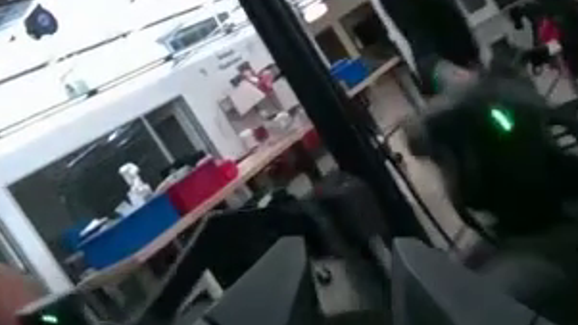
Does the camera see the spot at pixel x=269, y=177 from a shorter distance than the spot at pixel x=567, y=222?
No.
Is distance camera to the spot at pixel x=358, y=212 smaller than 0.4 meters?
Yes.
At what distance from the camera does the spot at pixel x=469, y=318 appear? [meters]
0.08 meters.
From the camera, how far is the spot at pixel x=104, y=275? [meters]
3.49 meters.
Estimate how far from the lens the spot at pixel x=223, y=200 is. [meters]
4.09 meters.
Estimate, in the real 3D scene, the distance from the spot at pixel x=269, y=177 to the spot at pixel x=469, y=318. [meters]
4.18 meters.
I'd like the distance from the camera to the spot at pixel x=254, y=133. [meters]
4.76 meters.
